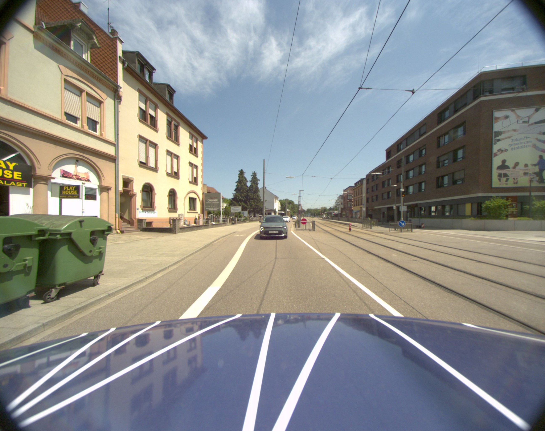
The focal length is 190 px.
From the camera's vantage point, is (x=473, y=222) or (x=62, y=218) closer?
(x=62, y=218)

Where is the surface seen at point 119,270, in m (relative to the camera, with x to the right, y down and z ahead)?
(-4.49, 1.54, 5.57)

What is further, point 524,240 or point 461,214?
point 461,214

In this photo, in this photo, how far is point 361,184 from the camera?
65937mm

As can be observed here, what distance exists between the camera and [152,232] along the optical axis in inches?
544

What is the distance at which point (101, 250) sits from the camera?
3.97m

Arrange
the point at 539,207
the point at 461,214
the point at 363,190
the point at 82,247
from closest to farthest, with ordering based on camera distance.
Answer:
the point at 82,247 → the point at 539,207 → the point at 461,214 → the point at 363,190

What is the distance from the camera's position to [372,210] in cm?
5980

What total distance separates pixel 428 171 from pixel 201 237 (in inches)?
1364

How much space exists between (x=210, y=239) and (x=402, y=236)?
1457 centimetres

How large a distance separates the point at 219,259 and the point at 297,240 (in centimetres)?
626

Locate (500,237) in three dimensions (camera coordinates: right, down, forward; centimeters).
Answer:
(1781, 157, 1501)

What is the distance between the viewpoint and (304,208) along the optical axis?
156 feet

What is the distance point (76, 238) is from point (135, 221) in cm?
1223

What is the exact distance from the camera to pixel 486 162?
21.0 m

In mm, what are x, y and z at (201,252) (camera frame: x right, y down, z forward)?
(-3318, 1601, 8822)

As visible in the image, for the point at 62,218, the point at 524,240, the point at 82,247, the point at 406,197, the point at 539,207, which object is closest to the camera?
the point at 82,247

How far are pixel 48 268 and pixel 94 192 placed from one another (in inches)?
421

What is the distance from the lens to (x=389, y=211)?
44.8 meters

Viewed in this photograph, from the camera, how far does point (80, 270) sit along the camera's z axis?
357 cm

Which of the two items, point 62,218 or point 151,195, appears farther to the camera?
point 151,195

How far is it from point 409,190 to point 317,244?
114ft

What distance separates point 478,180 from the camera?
838 inches
